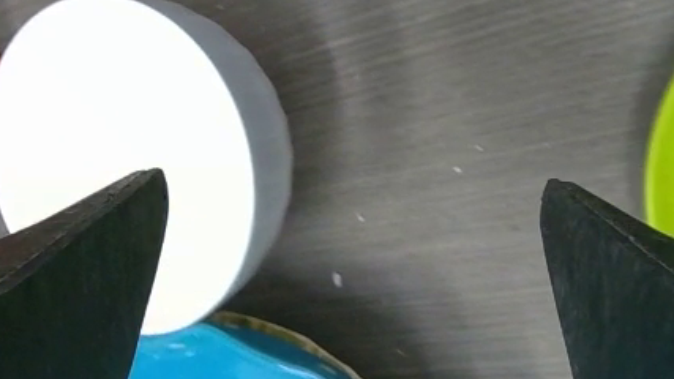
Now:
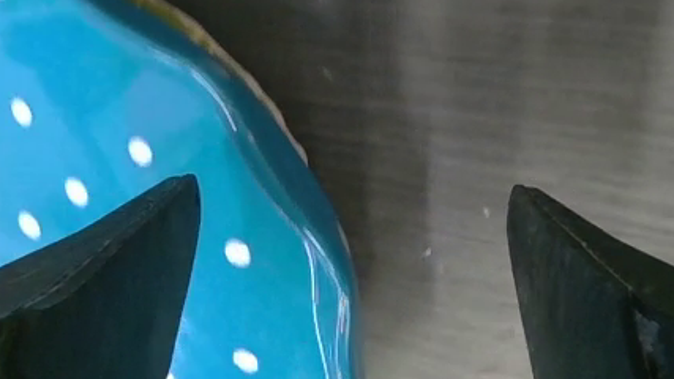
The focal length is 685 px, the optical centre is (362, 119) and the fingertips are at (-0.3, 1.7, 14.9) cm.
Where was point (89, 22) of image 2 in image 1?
[246, 355]
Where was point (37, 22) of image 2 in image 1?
[206, 357]
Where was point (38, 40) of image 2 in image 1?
[208, 369]
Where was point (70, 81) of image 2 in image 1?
out of view
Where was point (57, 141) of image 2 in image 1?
out of view
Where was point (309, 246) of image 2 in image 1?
out of view
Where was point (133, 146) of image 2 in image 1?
out of view
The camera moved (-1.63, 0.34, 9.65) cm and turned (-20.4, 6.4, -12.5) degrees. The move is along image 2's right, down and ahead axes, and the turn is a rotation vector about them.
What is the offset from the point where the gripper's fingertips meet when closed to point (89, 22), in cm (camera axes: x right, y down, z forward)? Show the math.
In image 1: (246, 355)
Lens distortion: small
Corrected for the turn = (246, 355) rotated by (20.4, -6.4, 12.5) degrees = (151, 69)
Disparity in x = 151 - 89 = 62 px
Pixels from centre = 151 - 362 = -211 px
Depth = (focal length * move right - pixels from centre * move ahead) / disparity = (685 * (-1.63) - (-211) * 9.65) / 62 = (-1116.55 - (-2036.15)) / 62 = 919.6 / 62 = 14.8 cm
Right of the camera = (x - centre x) * depth / focal length = (89 - 362) * 14.8 / 685 = -5.9 cm
Down from the camera = (y - centre y) * depth / focal length = (22 - 119) * 14.8 / 685 = -2.1 cm
From the fingertips = (right, down, depth) - fingertips = (-5.9, -2.1, 14.8) - (-0.3, 1.7, 14.9) = (-5.6, -3.8, -0.1) cm
Between the fingers? no
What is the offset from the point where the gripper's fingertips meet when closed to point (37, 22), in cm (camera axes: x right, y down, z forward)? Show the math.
In image 1: (206, 357)
Lens distortion: small
Corrected for the turn = (206, 357) rotated by (20.4, -6.4, 12.5) degrees = (111, 63)
Disparity in x = 111 - 37 = 74 px
Pixels from centre = 111 - 362 = -251 px
Depth = (focal length * move right - pixels from centre * move ahead) / disparity = (685 * (-1.63) - (-251) * 9.65) / 74 = (-1116.55 - (-2422.15)) / 74 = 1305.6 / 74 = 17.6 cm
Right of the camera = (x - centre x) * depth / focal length = (37 - 362) * 17.6 / 685 = -8.4 cm
Down from the camera = (y - centre y) * depth / focal length = (22 - 119) * 17.6 / 685 = -2.5 cm
From the fingertips = (right, down, depth) - fingertips = (-8.4, -2.5, 17.6) - (-0.3, 1.7, 14.9) = (-8.1, -4.2, 2.7) cm
Between the fingers? no
